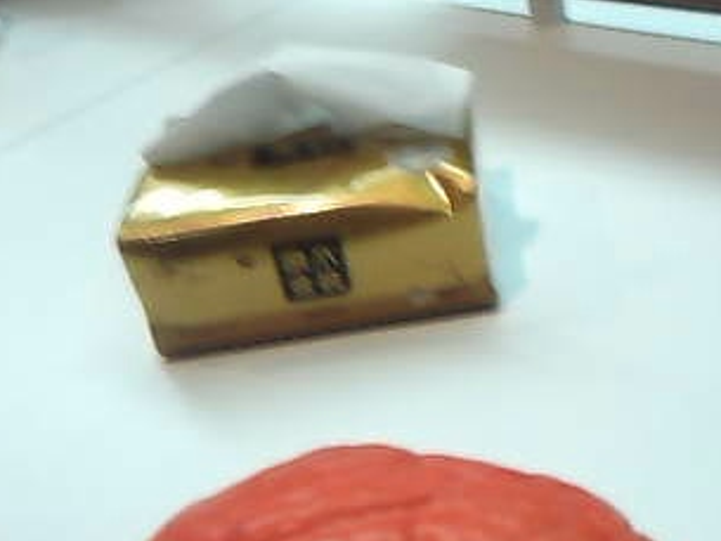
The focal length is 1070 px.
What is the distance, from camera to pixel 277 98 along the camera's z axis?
16.43 inches

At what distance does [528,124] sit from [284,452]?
242 millimetres

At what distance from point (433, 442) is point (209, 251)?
0.112m

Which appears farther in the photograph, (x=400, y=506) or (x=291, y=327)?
(x=291, y=327)

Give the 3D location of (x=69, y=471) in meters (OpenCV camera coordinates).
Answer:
(-0.100, 0.070, 0.395)

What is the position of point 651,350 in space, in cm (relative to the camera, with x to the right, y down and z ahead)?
(10.4, 2.9, 37.7)

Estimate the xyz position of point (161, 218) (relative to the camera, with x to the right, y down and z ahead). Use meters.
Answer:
(-0.072, -0.019, 0.411)

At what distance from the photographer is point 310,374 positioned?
16.14 inches

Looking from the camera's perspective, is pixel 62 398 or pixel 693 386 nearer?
pixel 693 386

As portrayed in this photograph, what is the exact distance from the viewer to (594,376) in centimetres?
37.2

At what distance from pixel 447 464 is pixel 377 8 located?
0.649 meters

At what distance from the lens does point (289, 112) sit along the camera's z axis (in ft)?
1.384

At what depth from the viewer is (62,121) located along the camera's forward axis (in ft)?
2.186

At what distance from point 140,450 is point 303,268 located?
86 millimetres

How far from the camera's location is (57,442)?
1.350 feet

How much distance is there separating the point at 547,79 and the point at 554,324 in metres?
0.222

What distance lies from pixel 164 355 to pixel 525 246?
152mm

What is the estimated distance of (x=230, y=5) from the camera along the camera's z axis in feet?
2.575

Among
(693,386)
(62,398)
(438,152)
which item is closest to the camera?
(693,386)

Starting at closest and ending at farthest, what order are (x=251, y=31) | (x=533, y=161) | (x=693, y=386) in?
(x=693, y=386) → (x=533, y=161) → (x=251, y=31)

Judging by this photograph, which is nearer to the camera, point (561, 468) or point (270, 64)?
point (561, 468)

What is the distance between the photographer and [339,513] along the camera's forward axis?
9.8 centimetres

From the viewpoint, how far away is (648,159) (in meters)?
0.488
